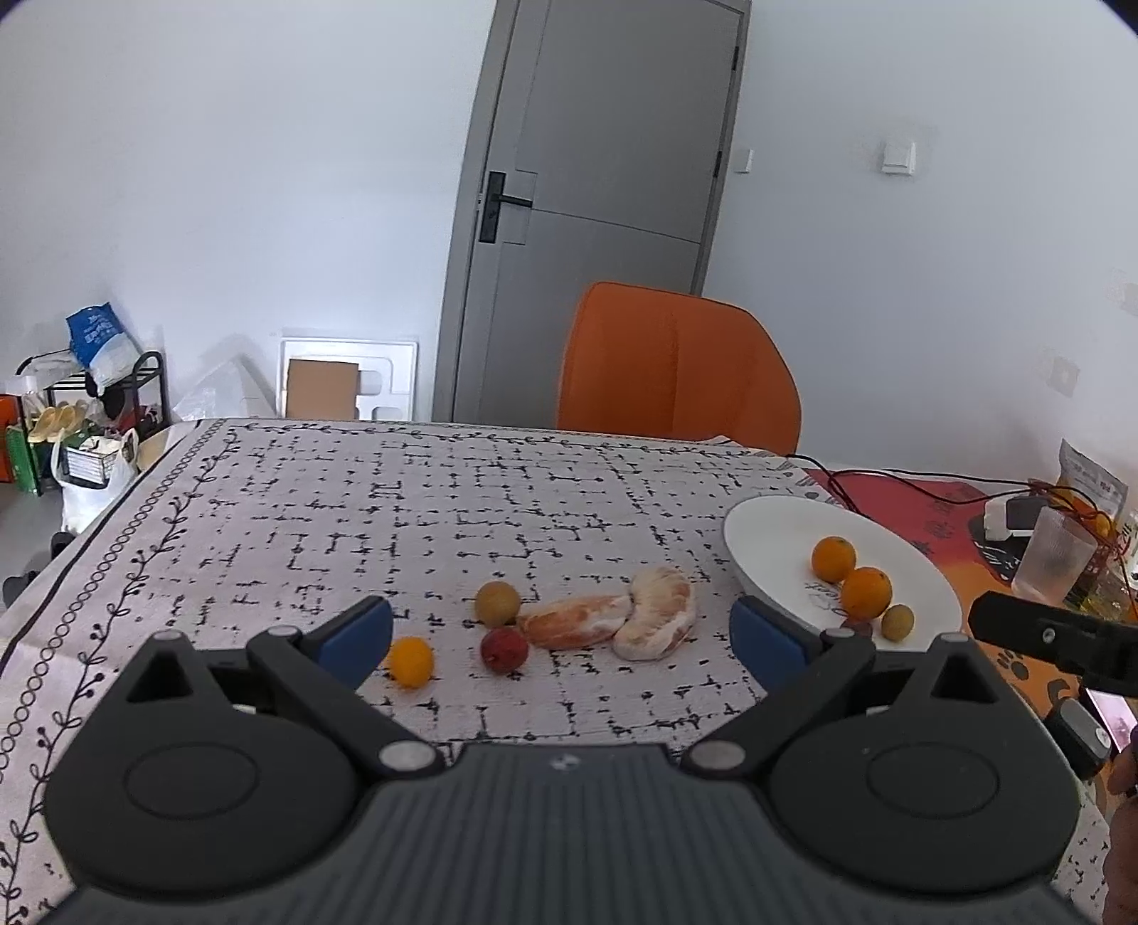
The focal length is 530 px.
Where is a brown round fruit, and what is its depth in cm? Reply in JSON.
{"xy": [498, 603], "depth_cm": 28.9}
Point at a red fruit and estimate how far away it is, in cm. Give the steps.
Pixel: (503, 649)
Opposite edges: (486, 632), (521, 667)
Span in pixels = √((521 − 486)² + (667 − 632)²) = 49 px
Physical span ≈ 2.5 cm
Distance = focal length × physical span / span in pixels = 530 × 2.5 / 49 = 27.0 cm
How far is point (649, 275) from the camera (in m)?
1.718
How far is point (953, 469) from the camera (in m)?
0.818
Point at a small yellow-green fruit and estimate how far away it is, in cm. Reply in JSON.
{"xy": [898, 621], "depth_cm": 31.2}
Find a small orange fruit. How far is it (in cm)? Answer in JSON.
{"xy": [411, 660], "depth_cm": 24.0}
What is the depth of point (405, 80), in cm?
124.9
